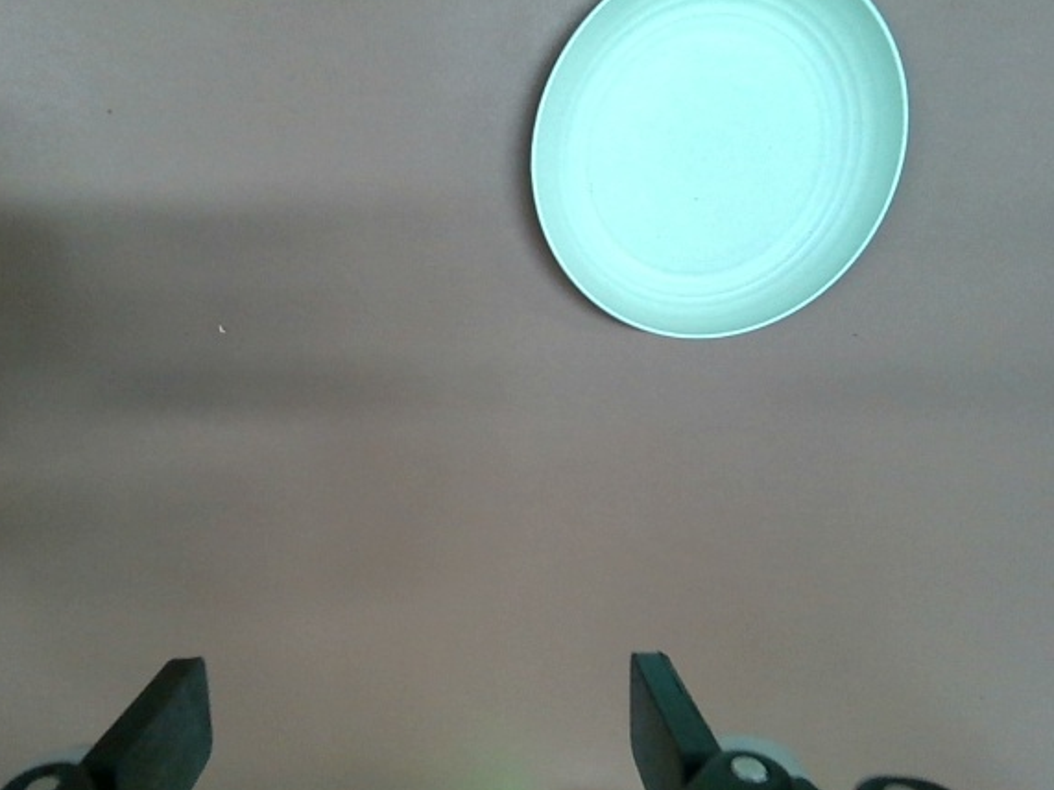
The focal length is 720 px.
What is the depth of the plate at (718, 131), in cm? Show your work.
Real size ≈ 22.5 cm
Edges: (532, 149), (905, 149)
Size in pixels = 905 - 532 = 373 px
Depth = focal length × real size / size in pixels = 720 × 22.5 / 373 = 43.4 cm
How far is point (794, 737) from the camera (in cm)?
61.6
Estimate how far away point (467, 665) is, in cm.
58.8
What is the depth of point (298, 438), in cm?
51.6
